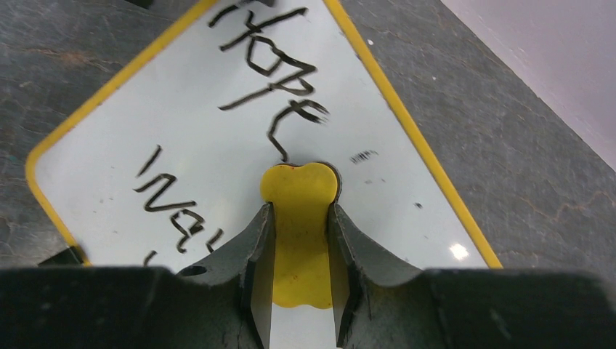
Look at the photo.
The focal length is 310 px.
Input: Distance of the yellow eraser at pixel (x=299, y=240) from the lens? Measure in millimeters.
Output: Around 143 mm.
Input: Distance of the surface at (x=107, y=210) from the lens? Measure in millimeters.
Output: Around 186 mm.
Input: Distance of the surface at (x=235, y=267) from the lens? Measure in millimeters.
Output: Around 75 mm.
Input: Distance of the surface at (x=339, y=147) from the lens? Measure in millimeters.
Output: Around 153 mm.
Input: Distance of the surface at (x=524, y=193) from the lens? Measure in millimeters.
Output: Around 421 mm.
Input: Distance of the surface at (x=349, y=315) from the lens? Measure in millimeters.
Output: Around 75 mm.
